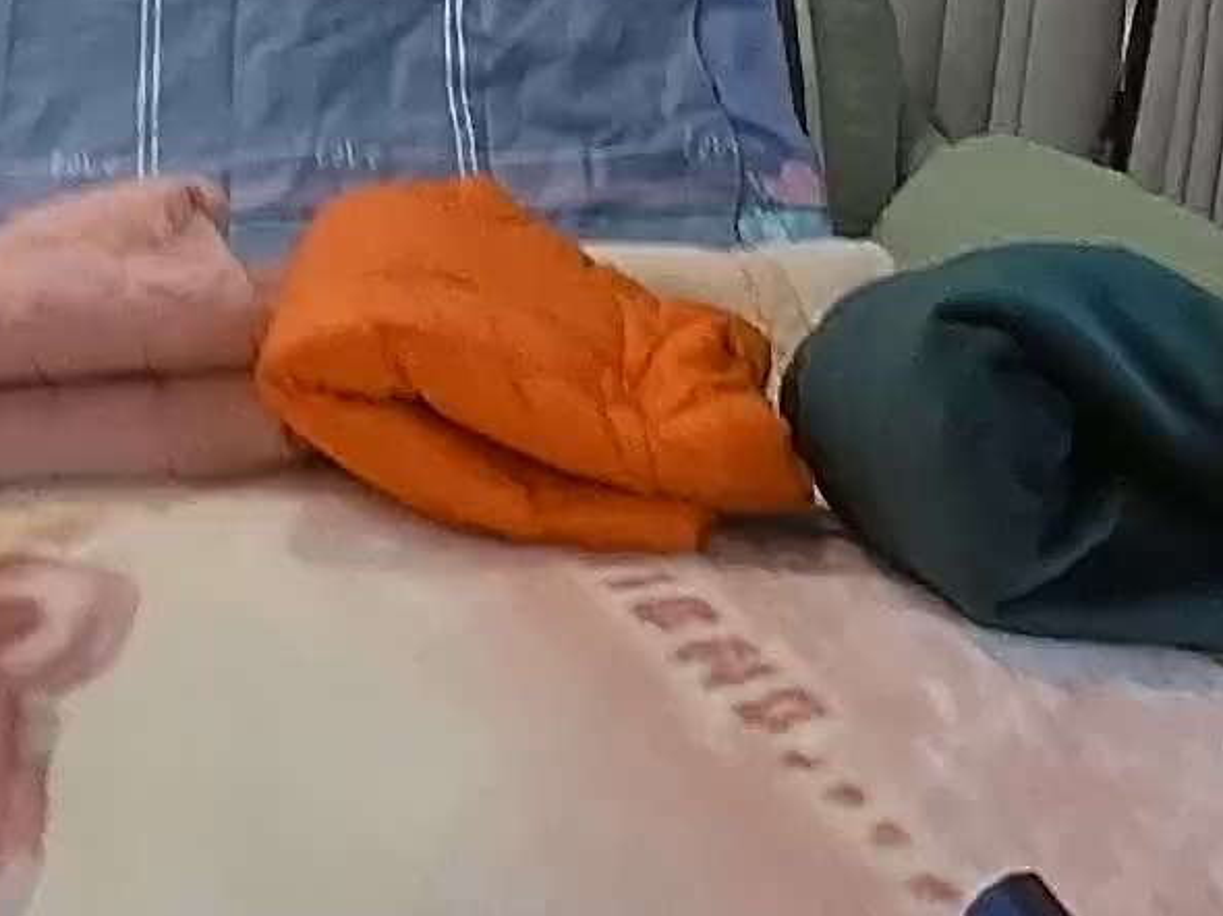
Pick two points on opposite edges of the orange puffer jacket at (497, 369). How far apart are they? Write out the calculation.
Real size ≈ 25.2 cm
Edges: (292, 257), (759, 513)
Size in the image = √((759 − 292)² + (513 − 257)²) = 533 px
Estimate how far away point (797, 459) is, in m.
0.56
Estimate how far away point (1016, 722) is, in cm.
41.8
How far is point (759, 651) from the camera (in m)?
0.47
